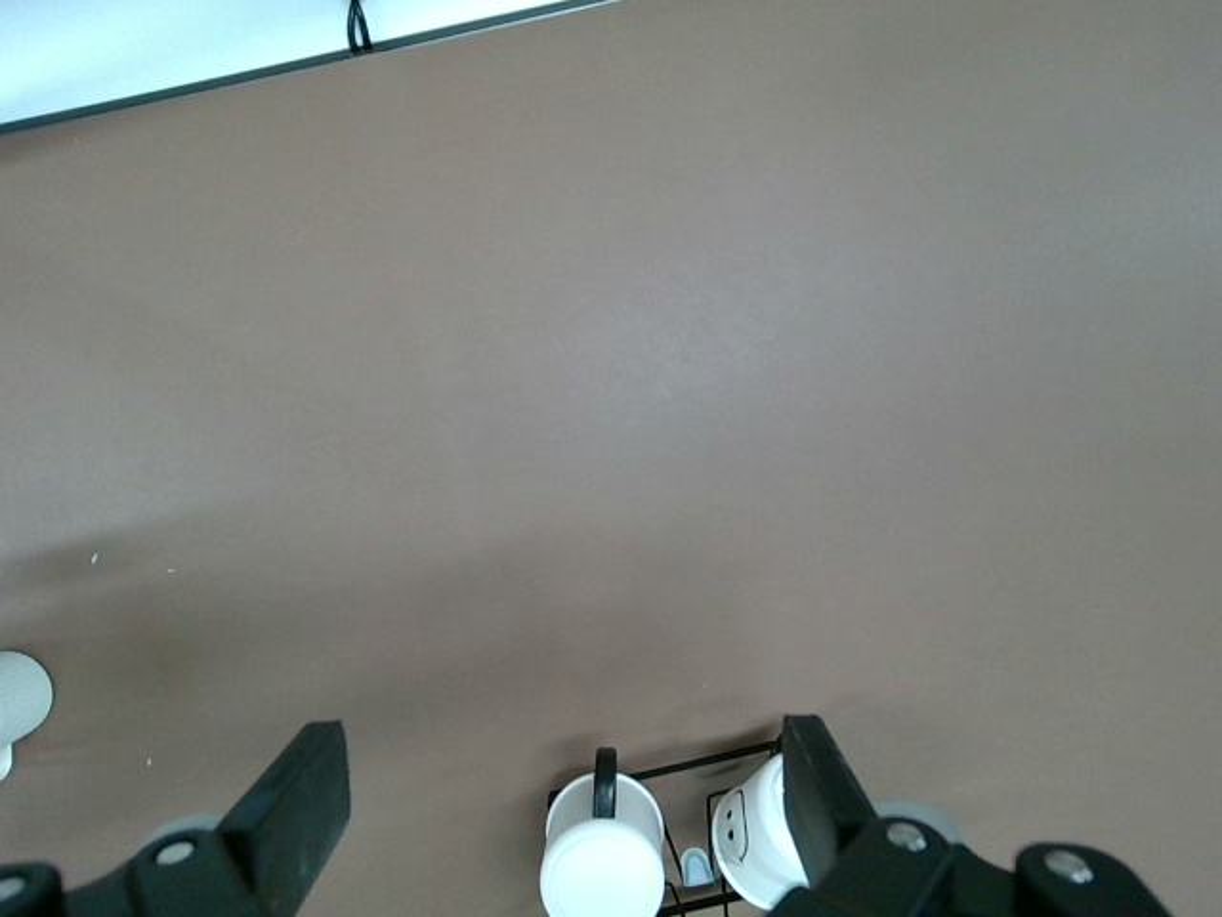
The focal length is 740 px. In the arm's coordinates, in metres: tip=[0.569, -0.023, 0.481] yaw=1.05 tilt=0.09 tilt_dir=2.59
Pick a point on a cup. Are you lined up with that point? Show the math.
Cup: pixel (600, 870)
Spot straight below the gripper: (597, 518)
Offset right in the image ≈ 0.002 m
Offset up in the image ≈ -0.232 m
Image right, in the arm's axes = (cos(yaw), sin(yaw)) = (cos(1.05), sin(1.05)) = (0.498, 0.867)
Image up, in the arm's axes = (-sin(yaw), cos(yaw)) = (-0.867, 0.498)
Move = offset right · image right + offset up · image up = 0.002 · (0.498, 0.867) + (-0.232) · (-0.867, 0.498) = (0.202, -0.114) m
Target = tip + move = (0.569, -0.023) + (0.202, -0.114) = (0.771, -0.137) m
Distance to move = √(0.202² + (-0.114)²) = 0.232 m
Lined up (within 0.02 m)? 0.232 ≥ 0.02, so no
